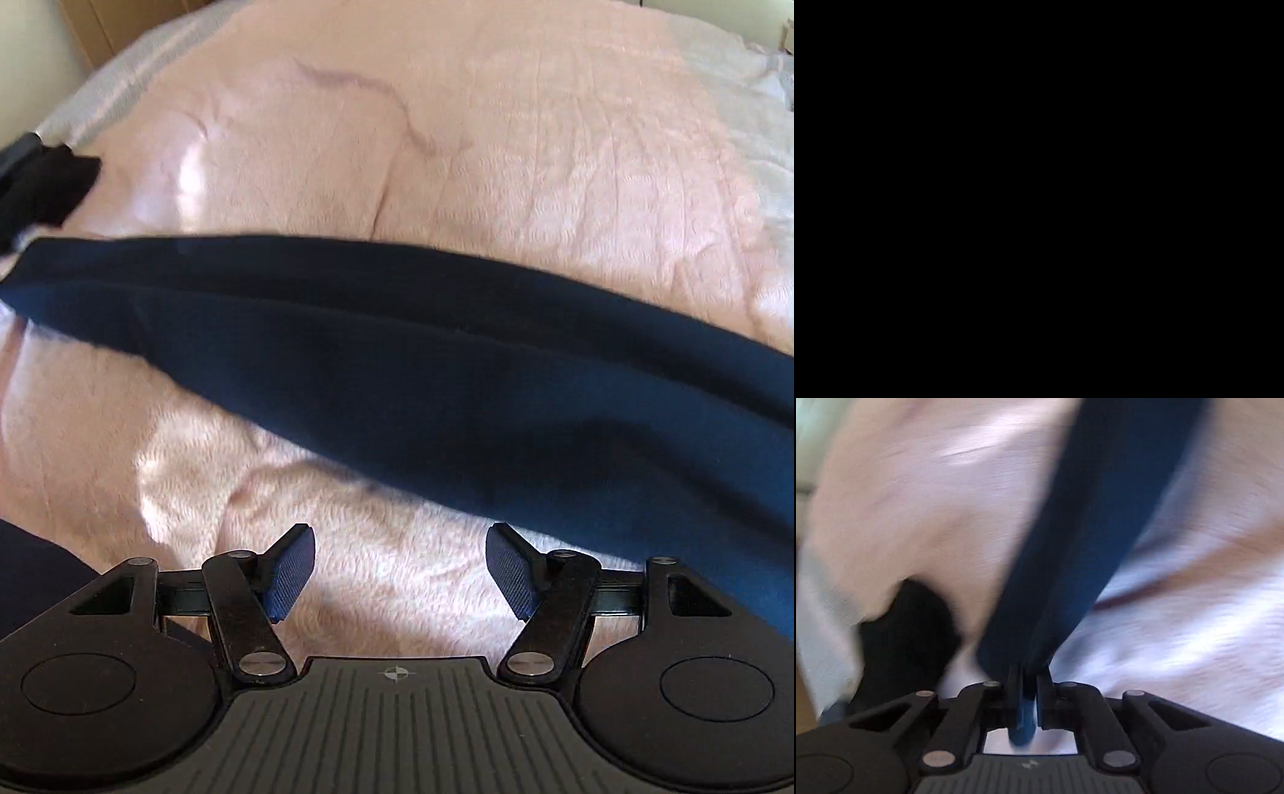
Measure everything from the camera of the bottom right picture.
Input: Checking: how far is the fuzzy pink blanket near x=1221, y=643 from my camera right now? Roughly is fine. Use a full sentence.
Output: The fuzzy pink blanket near x=1221, y=643 sits 12 cm from the camera.
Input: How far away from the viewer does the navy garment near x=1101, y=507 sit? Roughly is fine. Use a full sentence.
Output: The navy garment near x=1101, y=507 appears at a camera distance of 15 cm.
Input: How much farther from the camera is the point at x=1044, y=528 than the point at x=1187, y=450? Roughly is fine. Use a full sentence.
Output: The front-to-back separation from the point at x=1187, y=450 back to the point at x=1044, y=528 is 5 cm.
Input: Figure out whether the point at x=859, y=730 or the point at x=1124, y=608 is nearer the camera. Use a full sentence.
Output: Of the point at x=859, y=730 and the point at x=1124, y=608, the one nearer the lens is the point at x=859, y=730.
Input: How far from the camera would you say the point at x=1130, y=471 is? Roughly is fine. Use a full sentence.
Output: Looking through the camera, the point at x=1130, y=471 is about 14 cm away.
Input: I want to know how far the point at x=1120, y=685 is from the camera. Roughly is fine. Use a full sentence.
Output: The depth of the point at x=1120, y=685 is 15 cm.
